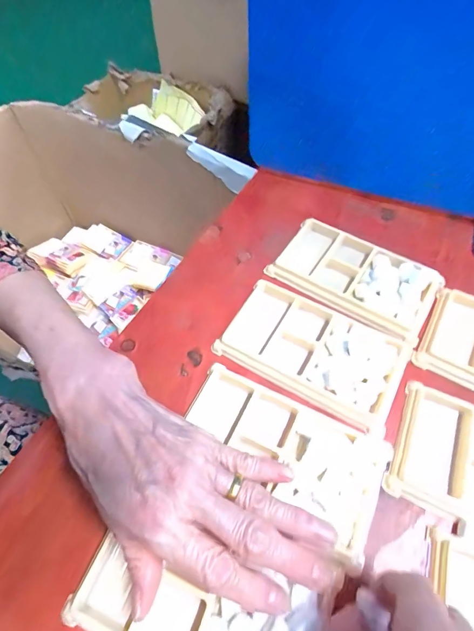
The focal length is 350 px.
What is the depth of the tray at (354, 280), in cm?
31.1
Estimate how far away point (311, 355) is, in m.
0.27
